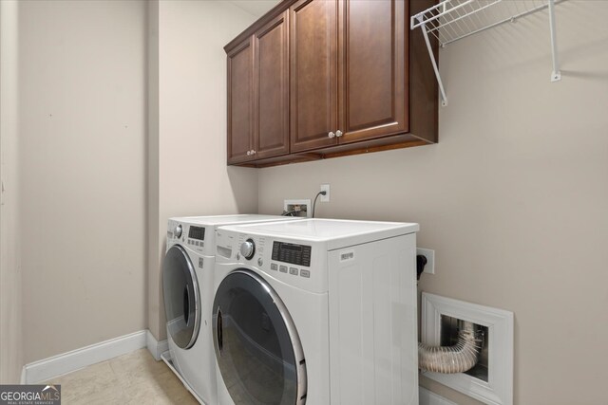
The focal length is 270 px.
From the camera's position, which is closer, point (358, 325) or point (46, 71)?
point (358, 325)

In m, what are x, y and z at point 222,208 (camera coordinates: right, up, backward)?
(-0.71, -0.05, -2.38)

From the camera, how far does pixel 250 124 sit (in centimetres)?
210

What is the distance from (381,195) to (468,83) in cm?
71

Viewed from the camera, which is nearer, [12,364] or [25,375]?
[12,364]

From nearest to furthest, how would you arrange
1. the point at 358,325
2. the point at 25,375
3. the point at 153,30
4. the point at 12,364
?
the point at 358,325
the point at 12,364
the point at 25,375
the point at 153,30

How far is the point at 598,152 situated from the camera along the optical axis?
3.30ft

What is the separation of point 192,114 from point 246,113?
1.46 ft

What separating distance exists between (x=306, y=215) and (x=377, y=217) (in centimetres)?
61

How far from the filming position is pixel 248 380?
3.70 ft

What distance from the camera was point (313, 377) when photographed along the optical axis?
2.82 feet

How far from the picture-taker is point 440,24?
133 centimetres

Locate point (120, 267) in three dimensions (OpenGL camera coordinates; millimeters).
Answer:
(-1416, -505, -2111)

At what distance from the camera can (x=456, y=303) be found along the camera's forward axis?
4.42 ft

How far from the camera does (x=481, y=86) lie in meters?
1.28

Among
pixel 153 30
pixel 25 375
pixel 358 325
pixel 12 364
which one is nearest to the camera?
pixel 358 325

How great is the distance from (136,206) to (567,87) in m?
2.65

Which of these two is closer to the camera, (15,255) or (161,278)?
(15,255)

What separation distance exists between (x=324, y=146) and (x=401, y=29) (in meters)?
0.64

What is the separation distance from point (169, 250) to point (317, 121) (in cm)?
126

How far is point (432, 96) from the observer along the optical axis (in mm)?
1370

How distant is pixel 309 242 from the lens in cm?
89

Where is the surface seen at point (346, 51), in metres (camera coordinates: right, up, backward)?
(0.22, 0.78, -1.42)
